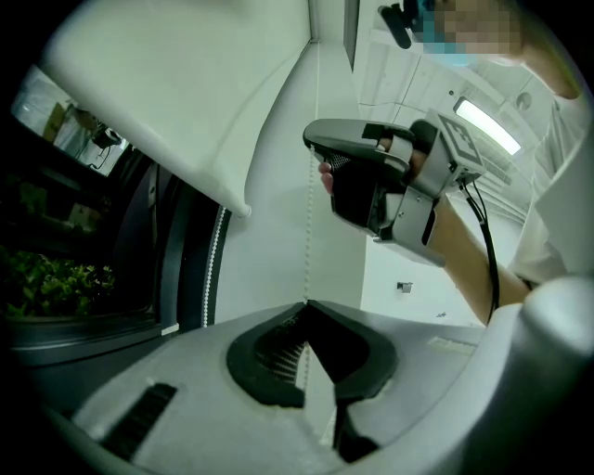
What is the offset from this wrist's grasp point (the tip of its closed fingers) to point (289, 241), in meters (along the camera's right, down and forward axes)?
(-0.023, -0.045, 0.101)

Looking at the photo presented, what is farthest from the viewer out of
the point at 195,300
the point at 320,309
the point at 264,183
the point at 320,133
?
the point at 264,183

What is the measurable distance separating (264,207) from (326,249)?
0.393 ft

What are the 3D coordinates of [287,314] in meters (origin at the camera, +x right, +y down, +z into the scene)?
(-0.008, 0.053, 0.088)

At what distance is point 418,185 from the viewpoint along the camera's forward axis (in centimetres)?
8.4

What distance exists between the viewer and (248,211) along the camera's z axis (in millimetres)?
219

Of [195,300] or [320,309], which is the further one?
[195,300]

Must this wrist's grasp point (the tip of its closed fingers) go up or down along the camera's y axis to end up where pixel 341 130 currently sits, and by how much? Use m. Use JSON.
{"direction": "up", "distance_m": 0.146}

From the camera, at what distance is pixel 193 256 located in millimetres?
183

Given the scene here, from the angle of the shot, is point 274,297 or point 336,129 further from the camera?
point 274,297

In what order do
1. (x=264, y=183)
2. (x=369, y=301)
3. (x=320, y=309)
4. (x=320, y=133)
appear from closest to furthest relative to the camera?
(x=320, y=309) < (x=320, y=133) < (x=264, y=183) < (x=369, y=301)

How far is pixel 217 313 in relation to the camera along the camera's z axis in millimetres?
193

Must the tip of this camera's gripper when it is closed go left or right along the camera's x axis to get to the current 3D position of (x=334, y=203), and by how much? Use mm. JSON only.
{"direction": "right", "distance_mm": 32}

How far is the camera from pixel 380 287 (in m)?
1.543

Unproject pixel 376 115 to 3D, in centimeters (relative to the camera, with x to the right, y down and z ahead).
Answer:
(86.0, -134.6, 114.8)

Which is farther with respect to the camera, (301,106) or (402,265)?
(402,265)

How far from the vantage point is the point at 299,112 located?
262mm

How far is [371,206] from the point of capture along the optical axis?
0.445 feet

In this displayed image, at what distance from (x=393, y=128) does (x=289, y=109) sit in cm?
30.1

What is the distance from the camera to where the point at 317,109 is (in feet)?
0.856

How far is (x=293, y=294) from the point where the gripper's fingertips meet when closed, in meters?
0.094

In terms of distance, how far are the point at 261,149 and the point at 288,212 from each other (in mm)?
150

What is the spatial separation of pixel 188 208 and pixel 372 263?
6.068ft

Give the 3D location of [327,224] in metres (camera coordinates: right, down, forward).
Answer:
(0.043, -0.017, 0.209)

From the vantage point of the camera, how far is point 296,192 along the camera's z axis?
0.738 ft

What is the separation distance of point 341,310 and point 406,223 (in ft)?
0.265

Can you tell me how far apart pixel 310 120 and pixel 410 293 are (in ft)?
6.945
